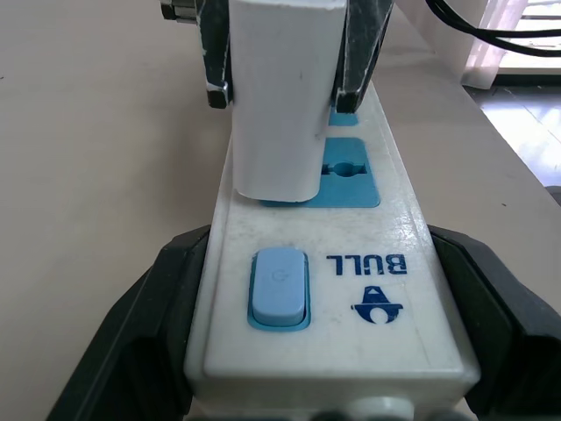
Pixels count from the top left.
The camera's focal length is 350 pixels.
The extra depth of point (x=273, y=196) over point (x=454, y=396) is 2.2 cm.
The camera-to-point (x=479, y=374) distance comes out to 6.4 cm.
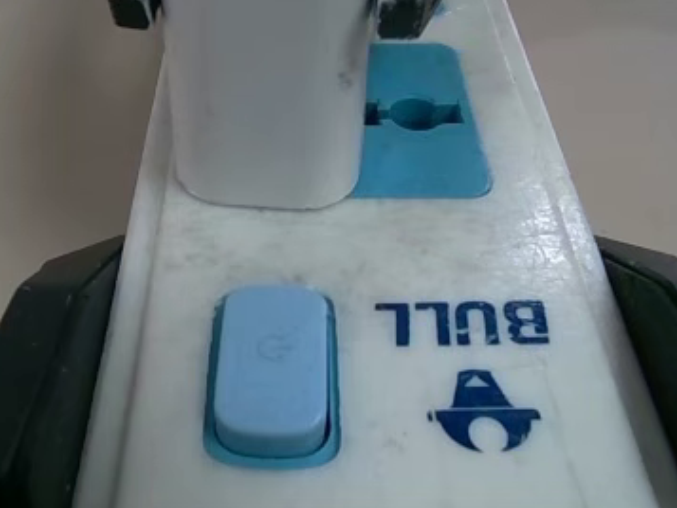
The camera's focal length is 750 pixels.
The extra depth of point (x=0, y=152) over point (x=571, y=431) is 7.5 cm.
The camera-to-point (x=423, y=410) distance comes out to 7.6 cm.
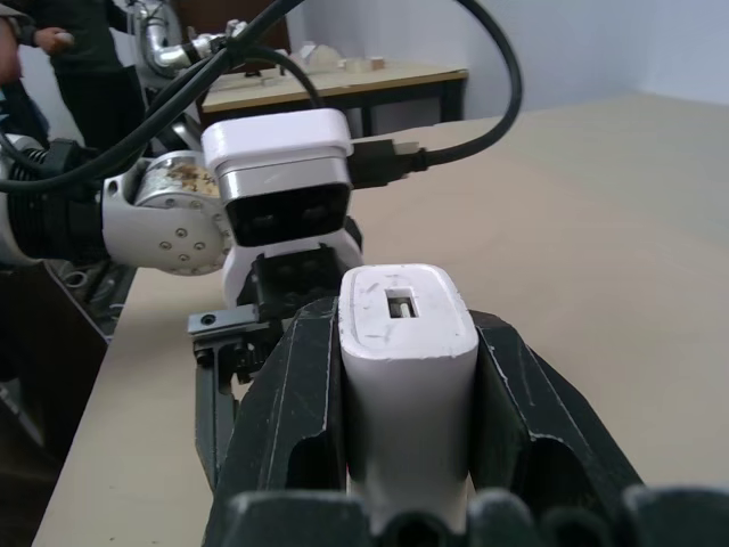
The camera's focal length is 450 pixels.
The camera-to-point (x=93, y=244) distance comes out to 26.2 cm.
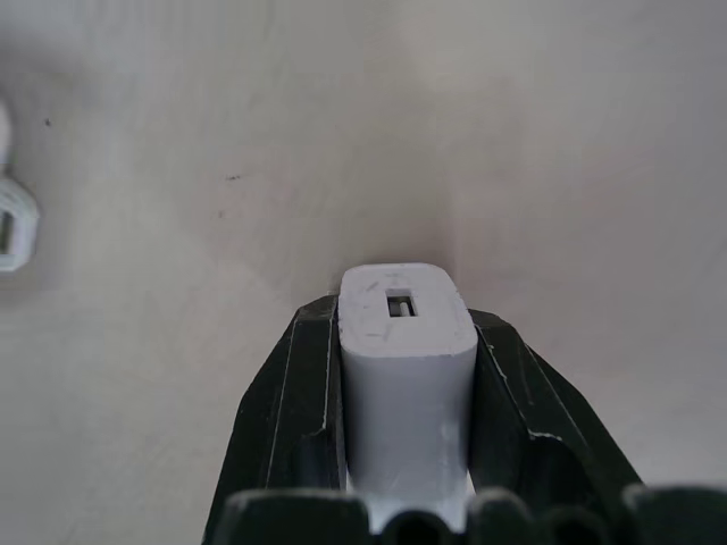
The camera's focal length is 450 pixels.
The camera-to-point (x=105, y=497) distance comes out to 13.6 cm.
